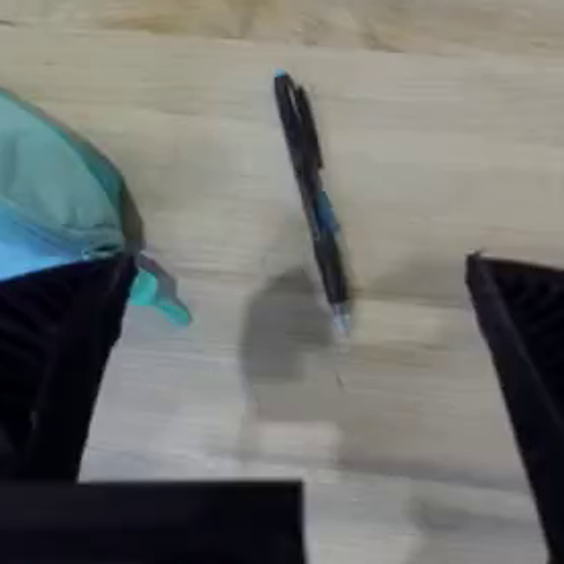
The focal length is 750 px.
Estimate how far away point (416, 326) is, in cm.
39.4
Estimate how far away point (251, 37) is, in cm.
42.2
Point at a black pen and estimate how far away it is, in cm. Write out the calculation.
Location: (292, 96)
Endpoints: (286, 74), (347, 332)
Span in the image = sqrt((347 - 286)**2 + (332 - 74)**2) = 265 px
Physical span ~ 14.4 cm
Distance = focal length * physical span / span in the image = 750 * 14.4 / 265 = 40.8 cm
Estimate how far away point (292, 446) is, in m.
0.39
